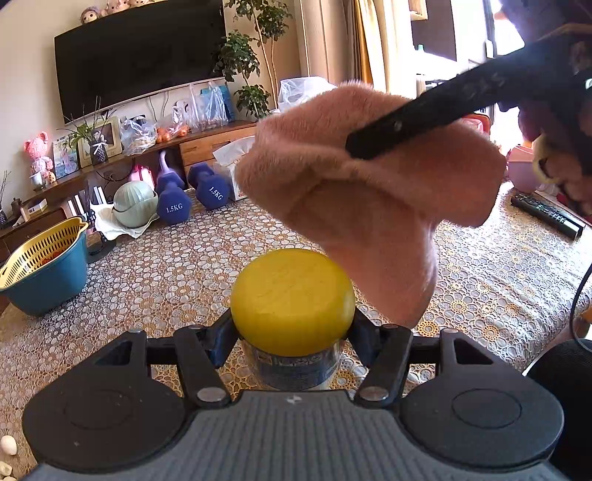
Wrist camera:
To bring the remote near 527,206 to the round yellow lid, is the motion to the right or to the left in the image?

Left.

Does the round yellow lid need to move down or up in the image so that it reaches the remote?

Up.

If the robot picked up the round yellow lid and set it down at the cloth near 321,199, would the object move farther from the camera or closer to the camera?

Farther.

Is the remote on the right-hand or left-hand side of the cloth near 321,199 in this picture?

Right.

